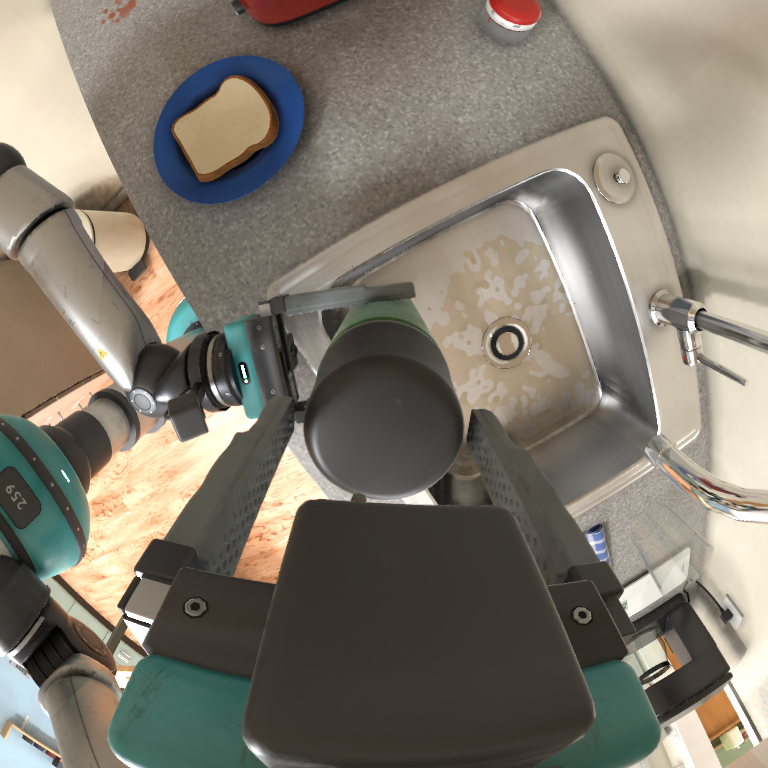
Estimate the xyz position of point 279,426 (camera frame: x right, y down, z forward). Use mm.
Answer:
(-41, 16, 138)

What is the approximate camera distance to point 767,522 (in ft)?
0.424

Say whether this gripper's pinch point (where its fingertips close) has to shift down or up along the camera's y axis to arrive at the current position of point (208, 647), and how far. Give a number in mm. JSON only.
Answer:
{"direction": "down", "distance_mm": 24}

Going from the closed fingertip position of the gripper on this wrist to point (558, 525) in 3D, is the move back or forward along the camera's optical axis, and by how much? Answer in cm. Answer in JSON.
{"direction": "back", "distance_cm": 7.9}

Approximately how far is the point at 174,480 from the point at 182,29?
1.793 meters

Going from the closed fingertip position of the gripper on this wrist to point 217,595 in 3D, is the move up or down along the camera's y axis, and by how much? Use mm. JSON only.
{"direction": "down", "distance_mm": 20}

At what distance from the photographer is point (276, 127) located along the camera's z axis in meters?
0.316

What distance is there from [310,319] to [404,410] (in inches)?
11.73

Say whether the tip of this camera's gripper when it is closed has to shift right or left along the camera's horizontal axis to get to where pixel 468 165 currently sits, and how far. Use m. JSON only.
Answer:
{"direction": "right", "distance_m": 0.096}

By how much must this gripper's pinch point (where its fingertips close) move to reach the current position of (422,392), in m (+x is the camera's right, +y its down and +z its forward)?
(0.016, -0.013, -0.027)

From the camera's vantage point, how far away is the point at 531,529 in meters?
0.092

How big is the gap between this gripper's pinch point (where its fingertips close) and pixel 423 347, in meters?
0.038

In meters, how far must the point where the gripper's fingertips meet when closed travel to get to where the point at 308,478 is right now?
1.489

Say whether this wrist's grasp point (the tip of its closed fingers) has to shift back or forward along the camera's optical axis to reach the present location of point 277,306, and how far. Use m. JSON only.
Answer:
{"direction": "forward", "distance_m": 0.098}

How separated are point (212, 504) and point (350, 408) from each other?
6.8 cm

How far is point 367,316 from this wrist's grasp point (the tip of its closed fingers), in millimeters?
71

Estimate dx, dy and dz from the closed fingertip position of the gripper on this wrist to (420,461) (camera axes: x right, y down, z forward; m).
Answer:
(0.016, 0.016, -0.017)

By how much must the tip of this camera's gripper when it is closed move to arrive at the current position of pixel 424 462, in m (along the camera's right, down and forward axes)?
(0.018, 0.017, -0.016)

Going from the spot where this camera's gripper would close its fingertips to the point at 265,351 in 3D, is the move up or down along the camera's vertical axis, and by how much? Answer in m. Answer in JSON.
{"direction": "up", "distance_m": 0.041}

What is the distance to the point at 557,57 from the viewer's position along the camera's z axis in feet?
0.968
